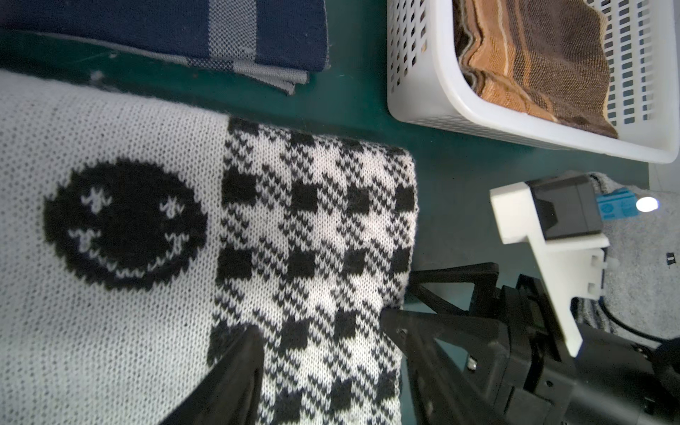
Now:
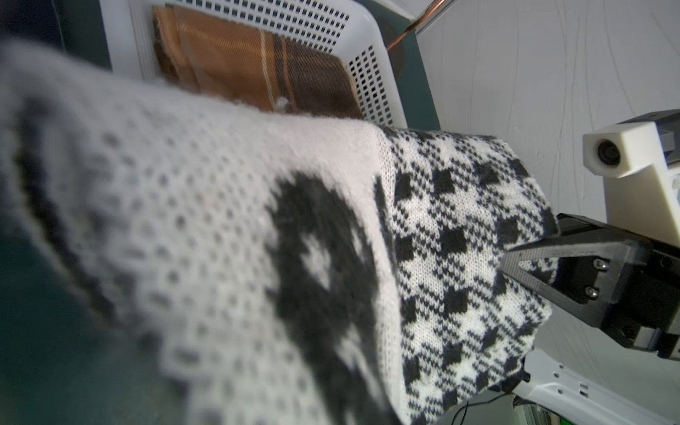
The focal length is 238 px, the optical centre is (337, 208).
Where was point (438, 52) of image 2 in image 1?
out of view
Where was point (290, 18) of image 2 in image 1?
out of view
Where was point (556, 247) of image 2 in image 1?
moved
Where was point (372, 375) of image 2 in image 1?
moved
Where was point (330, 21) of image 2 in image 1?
out of view
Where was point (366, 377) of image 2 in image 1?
moved
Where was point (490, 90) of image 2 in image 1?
out of view
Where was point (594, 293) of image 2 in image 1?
moved
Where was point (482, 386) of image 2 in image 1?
moved
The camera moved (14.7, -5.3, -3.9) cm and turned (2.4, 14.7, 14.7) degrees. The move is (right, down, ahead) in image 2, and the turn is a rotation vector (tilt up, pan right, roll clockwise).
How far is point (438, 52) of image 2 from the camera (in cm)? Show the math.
Match in image 1: out of view, so can't triangulate
Estimated depth ≈ 66.5 cm
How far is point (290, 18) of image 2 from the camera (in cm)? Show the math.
Match in image 1: out of view, so can't triangulate
Estimated depth ≈ 34.6 cm
